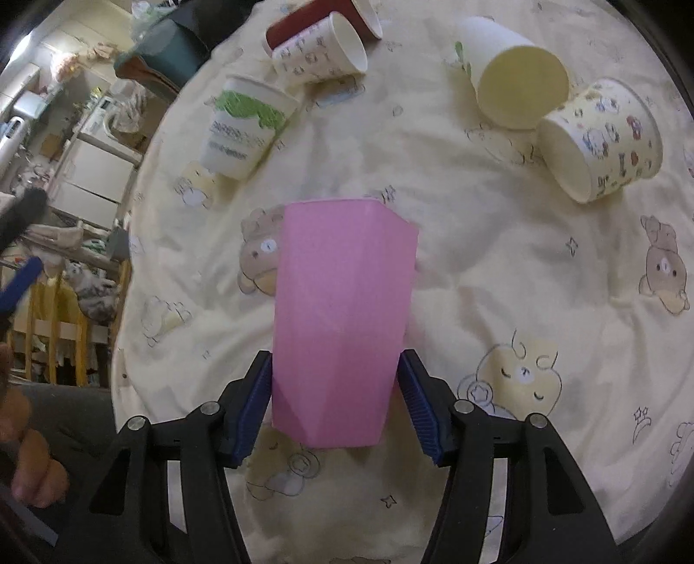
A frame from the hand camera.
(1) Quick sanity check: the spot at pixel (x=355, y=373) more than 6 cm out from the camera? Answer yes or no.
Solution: yes
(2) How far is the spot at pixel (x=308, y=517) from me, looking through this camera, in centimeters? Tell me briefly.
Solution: 12.0 cm.
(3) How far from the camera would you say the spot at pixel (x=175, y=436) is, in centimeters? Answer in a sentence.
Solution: It's about 6.1 cm away.
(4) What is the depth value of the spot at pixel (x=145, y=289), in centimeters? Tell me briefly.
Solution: About 20.9 cm from the camera.
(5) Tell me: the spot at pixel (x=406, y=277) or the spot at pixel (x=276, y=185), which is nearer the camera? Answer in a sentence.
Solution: The nearer one is the spot at pixel (x=406, y=277).
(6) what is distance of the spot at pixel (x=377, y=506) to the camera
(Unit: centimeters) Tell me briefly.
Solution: Depth: 11.0 cm.
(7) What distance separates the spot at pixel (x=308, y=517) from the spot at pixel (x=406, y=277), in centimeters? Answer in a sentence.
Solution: It comes to 15.4 cm.
